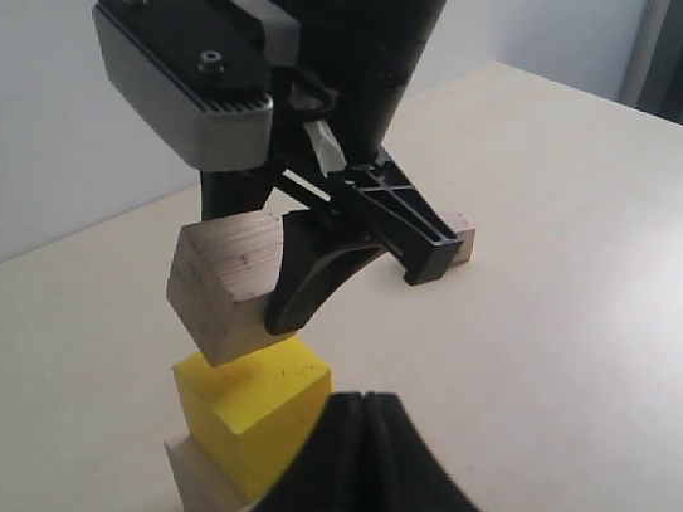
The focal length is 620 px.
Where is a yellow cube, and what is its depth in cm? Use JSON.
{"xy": [254, 408], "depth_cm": 30.3}
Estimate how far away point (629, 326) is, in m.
0.556
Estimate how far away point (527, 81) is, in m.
0.989
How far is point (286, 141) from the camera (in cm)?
24.8
